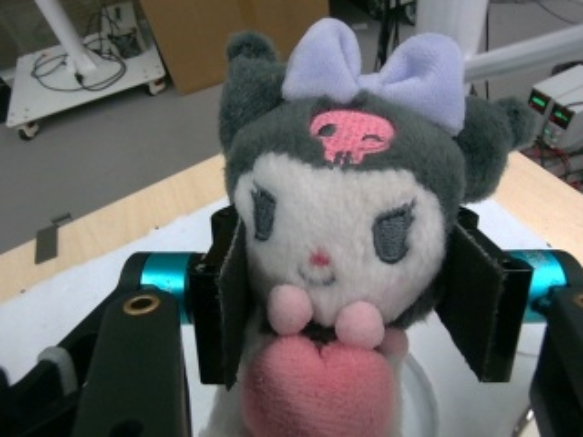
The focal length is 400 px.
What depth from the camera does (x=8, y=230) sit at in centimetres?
132.4

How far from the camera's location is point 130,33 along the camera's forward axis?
1.82 meters

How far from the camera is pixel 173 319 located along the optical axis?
0.07m

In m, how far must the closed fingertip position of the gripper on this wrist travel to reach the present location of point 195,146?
1.44

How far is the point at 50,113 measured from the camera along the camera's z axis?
1623mm

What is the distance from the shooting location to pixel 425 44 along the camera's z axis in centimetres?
8.0

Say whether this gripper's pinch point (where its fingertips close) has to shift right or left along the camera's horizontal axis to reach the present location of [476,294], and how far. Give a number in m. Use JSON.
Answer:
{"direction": "right", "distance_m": 0.026}

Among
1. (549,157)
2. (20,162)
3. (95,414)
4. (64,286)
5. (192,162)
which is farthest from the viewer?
(20,162)

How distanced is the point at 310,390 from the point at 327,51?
0.220 feet

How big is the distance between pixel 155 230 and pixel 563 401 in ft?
1.13

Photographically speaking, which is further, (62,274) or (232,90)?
(62,274)

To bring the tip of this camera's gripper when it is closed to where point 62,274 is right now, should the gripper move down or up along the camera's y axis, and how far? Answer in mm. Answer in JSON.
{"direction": "down", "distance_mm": 42}

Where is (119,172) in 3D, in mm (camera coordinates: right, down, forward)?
(-622, -168, 1439)

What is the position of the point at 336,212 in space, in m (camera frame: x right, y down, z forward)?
(0.008, -0.001, 0.073)

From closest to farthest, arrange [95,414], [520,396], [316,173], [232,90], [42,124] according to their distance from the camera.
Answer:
1. [95,414]
2. [316,173]
3. [232,90]
4. [520,396]
5. [42,124]

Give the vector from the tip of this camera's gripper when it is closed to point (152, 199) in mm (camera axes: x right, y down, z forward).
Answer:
(-155, -26, 302)

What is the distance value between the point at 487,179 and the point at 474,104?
0.057 ft

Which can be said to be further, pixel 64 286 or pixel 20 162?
pixel 20 162

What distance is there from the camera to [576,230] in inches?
12.06

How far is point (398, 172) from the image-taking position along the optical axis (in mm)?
74

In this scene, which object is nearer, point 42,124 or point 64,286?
point 64,286

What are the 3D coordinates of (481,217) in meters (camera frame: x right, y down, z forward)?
(0.152, -0.001, 0.313)

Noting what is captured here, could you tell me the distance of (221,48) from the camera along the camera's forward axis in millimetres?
1696

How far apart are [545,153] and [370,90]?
1352mm

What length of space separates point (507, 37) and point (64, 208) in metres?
1.88

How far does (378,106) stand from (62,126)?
1.93 meters

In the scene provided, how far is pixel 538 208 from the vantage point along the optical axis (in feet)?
1.06
